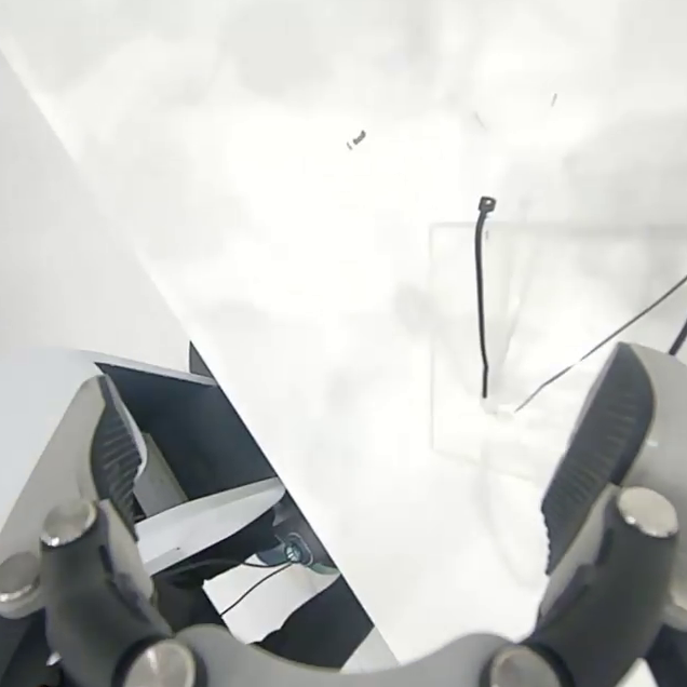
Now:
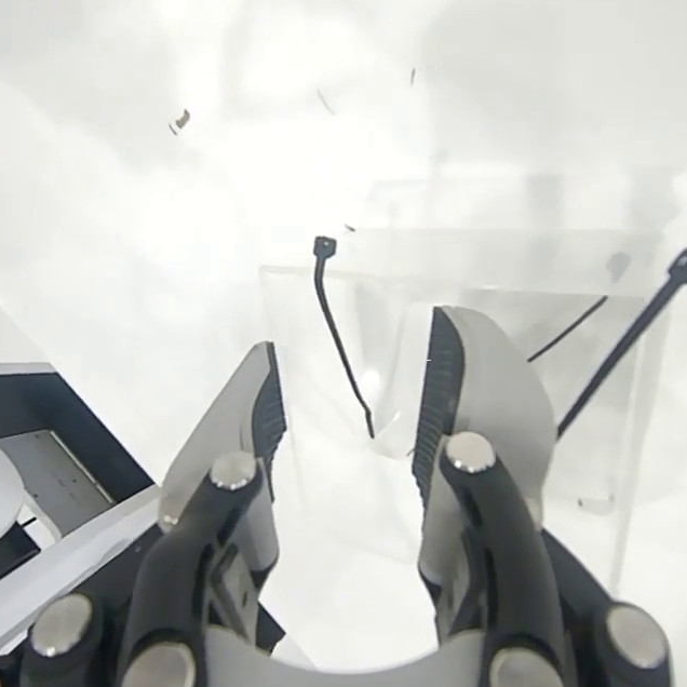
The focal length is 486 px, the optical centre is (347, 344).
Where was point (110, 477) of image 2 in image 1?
[189, 478]
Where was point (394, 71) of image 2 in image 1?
[547, 88]
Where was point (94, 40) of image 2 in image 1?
[304, 77]
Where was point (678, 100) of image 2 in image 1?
out of view
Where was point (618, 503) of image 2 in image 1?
out of view
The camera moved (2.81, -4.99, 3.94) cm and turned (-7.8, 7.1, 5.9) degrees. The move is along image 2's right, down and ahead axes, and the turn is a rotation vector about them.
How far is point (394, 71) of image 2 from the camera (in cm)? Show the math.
Match in image 1: (547, 88)
Lens distortion: small
Corrected for the turn = (547, 88) rotated by (7.8, -7.1, -5.9) degrees = (462, -8)
Shift in y = -8 - 71 = -79 px
Pixels from centre = -8 - 344 = -352 px
Depth = (focal length * move down - pixels from centre * move ahead) / shift = (486 * (-4.99) - (-352) * 3.94) / (-79) = (-2425.14 - (-1386.88)) / (-79) = -1038.26 / (-79) = 13.1 cm
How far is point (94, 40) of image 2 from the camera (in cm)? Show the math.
Match in image 1: (304, 77)
Lens distortion: small
Corrected for the turn = (304, 77) rotated by (7.8, -7.1, -5.9) degrees = (201, -15)
Shift in x = 201 - 94 = 107 px
Pixels from centre = 201 - 347 = -146 px
Depth = (focal length * move right - pixels from centre * move ahead) / shift = (486 * 2.81 - (-146) * 3.94) / 107 = (1365.66 - (-575.24)) / 107 = 1940.9 / 107 = 18.1 cm
